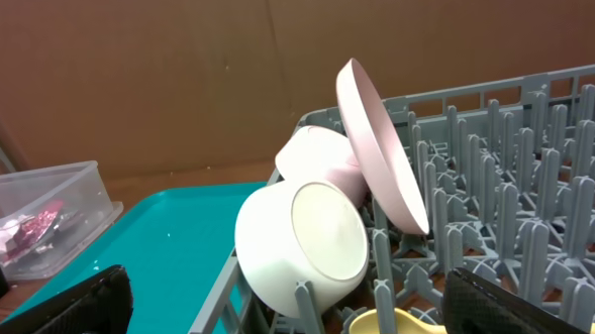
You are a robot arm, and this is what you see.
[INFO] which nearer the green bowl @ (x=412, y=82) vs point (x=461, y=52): Green bowl not found.
[INFO] point (x=505, y=297) range from camera: 7.5 centimetres.
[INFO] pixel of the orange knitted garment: Not in view.
[INFO] the white bowl @ (x=304, y=247) camera depth: 23.4 centimetres.
